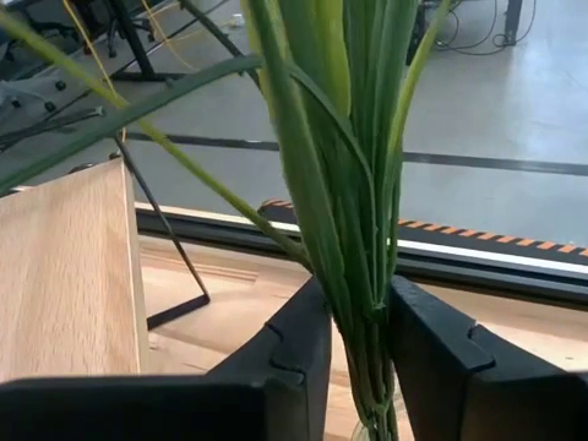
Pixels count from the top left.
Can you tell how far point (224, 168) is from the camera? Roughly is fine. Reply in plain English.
From the lens, point (224, 168) is about 2.0 m away.
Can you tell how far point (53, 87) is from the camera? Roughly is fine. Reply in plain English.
From the lens, point (53, 87) is about 3.1 m away.
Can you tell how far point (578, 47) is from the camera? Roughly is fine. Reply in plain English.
From the lens, point (578, 47) is about 2.2 m away.
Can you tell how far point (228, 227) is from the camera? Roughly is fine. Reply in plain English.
From the lens, point (228, 227) is about 0.4 m away.
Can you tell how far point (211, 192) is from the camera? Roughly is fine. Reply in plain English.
From the lens, point (211, 192) is about 1.9 m away.
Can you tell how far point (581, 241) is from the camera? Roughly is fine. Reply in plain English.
From the lens, point (581, 241) is about 1.3 m away.
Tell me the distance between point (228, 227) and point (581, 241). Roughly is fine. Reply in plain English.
The real-world distance between point (228, 227) and point (581, 241) is approximately 1.4 m.
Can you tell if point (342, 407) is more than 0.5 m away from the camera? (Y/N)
N.
